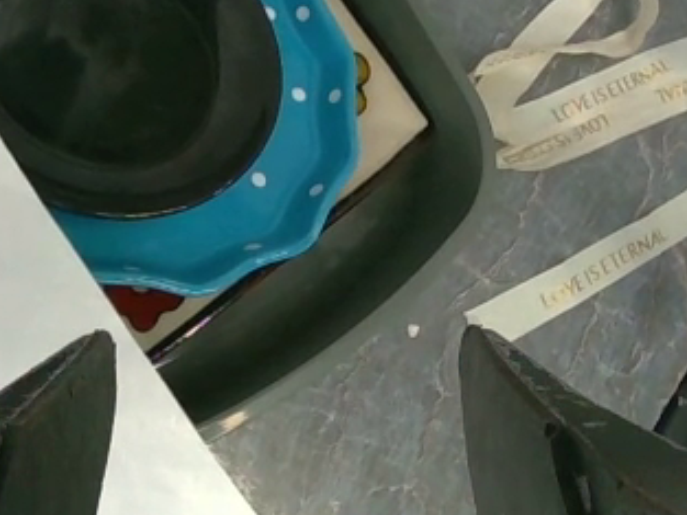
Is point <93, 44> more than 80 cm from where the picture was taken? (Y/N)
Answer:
N
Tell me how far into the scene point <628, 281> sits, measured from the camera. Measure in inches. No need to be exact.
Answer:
About 21 in from the camera.
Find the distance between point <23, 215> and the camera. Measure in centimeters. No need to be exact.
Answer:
Its depth is about 30 cm.
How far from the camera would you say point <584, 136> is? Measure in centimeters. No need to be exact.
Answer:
The camera is 54 cm from point <584, 136>.
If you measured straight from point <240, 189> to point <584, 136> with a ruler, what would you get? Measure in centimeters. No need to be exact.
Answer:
Just about 26 cm.
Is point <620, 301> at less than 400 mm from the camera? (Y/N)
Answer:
N
